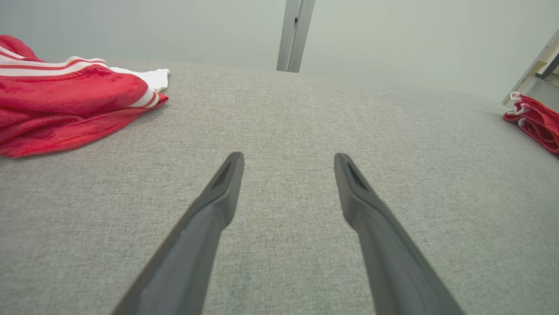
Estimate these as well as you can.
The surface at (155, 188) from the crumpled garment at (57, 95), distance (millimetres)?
118
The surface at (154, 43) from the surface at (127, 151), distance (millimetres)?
557
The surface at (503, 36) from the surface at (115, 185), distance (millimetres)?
1198
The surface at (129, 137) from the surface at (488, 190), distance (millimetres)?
384
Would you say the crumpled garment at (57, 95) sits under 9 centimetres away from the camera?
No.
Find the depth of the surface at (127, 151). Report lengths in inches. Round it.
8
